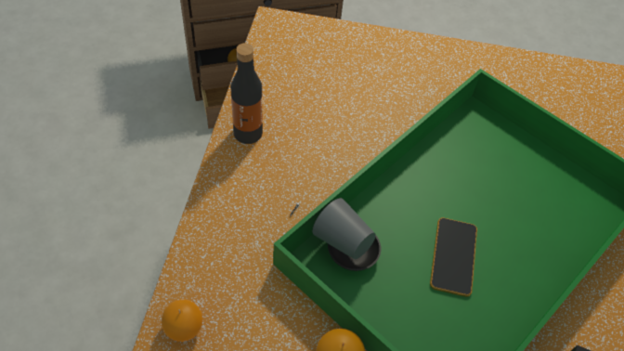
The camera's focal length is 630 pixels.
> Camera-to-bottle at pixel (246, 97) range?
117.2cm.
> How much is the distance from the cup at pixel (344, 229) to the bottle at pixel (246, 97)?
31.1cm.
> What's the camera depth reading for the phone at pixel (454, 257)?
114.7cm.
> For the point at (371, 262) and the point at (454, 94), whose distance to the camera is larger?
The point at (454, 94).
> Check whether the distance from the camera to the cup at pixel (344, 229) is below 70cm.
No.
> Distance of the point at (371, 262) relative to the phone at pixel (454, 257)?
15.1cm.
